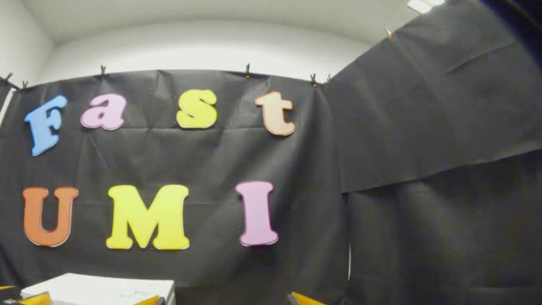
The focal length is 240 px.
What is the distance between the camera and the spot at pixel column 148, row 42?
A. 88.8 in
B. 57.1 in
B
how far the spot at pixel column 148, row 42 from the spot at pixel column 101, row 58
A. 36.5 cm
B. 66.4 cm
A
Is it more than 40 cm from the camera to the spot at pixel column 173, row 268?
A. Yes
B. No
A
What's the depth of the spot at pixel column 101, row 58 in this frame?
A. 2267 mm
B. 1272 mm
B
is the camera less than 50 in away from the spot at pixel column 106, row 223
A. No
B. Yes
B
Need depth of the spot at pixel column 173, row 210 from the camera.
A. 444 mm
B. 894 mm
B
